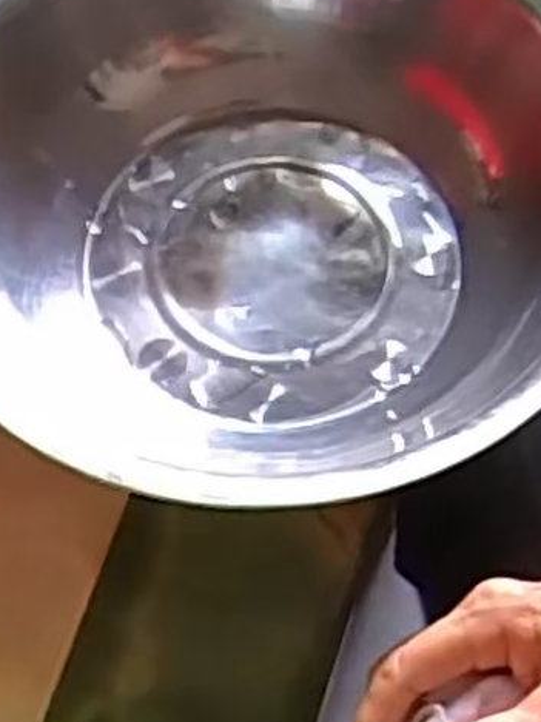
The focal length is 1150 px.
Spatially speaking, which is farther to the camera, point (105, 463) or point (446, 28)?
point (446, 28)

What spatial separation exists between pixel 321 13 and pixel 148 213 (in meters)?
0.115

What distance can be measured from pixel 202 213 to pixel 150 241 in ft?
0.086

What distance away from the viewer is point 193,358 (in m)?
0.491

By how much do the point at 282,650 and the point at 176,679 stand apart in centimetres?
4.2

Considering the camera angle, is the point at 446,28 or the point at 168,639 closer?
the point at 168,639

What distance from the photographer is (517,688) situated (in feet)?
1.219

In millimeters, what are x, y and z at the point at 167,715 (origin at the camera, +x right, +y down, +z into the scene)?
(-39, 132, 424)

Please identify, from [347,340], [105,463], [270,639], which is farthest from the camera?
[347,340]

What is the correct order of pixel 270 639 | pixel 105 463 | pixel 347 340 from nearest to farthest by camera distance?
1. pixel 105 463
2. pixel 270 639
3. pixel 347 340

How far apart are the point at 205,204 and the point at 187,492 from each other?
0.584 ft

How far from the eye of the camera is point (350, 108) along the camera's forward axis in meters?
0.526

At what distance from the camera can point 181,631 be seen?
1.424 feet

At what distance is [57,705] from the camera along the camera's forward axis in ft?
1.404

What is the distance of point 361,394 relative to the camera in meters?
0.480

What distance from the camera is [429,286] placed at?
1.648 ft

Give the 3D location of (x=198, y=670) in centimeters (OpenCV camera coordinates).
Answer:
(-2.8, 11.7, 43.0)

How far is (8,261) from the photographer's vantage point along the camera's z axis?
0.483 meters

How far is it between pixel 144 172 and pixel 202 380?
0.107 meters

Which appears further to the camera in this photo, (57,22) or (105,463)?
(57,22)

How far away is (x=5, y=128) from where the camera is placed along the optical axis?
0.499 metres

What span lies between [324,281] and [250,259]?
0.033 meters

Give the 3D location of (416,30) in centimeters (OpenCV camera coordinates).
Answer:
(6.4, -14.2, 51.0)
